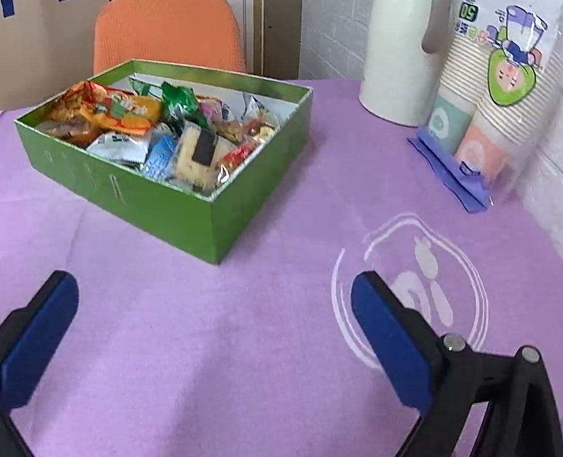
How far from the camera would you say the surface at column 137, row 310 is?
The camera is 21.1 cm from the surface at column 137, row 310.
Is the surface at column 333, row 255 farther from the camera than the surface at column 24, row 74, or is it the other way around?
I think the surface at column 24, row 74.
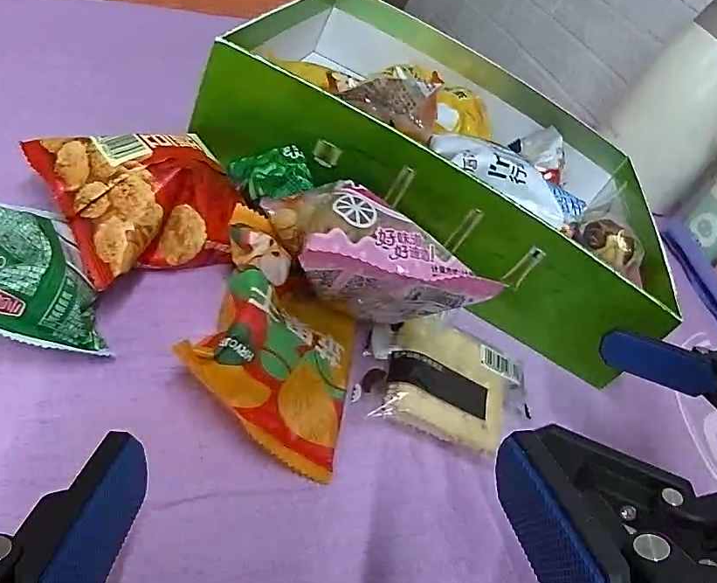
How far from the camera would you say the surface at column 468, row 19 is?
The camera is 89.7 cm from the surface at column 468, row 19.
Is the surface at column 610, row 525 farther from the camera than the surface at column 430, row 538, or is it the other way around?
I think the surface at column 430, row 538.
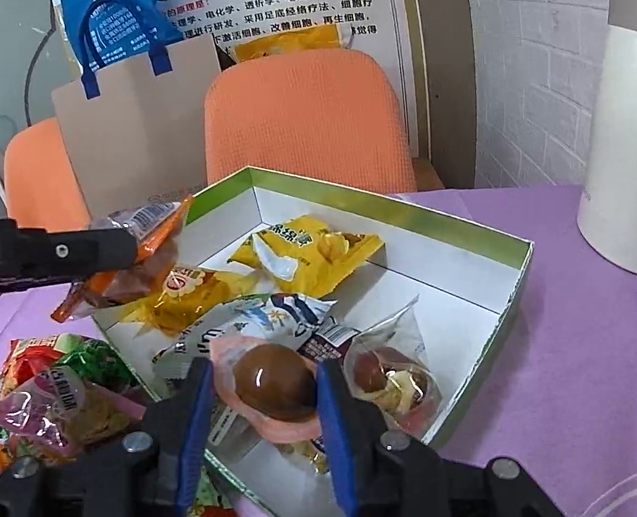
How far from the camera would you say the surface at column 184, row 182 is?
The camera is 79.3 cm from the surface at column 184, row 182.
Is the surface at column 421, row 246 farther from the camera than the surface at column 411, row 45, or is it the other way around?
I think the surface at column 411, row 45.
